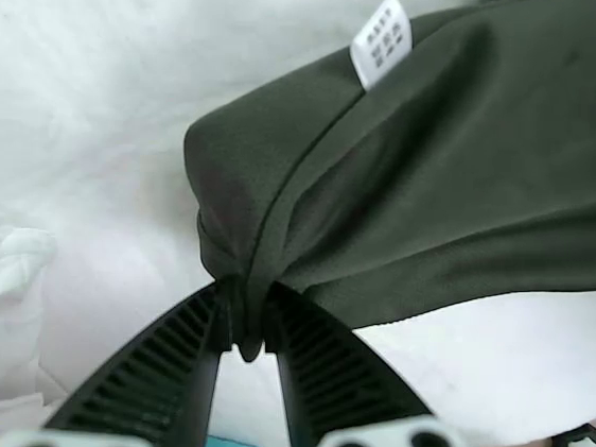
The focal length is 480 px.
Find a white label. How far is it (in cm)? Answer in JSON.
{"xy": [382, 40], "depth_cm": 13.2}
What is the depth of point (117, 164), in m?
0.161
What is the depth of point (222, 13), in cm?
14.1
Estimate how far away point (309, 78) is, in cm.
13.9
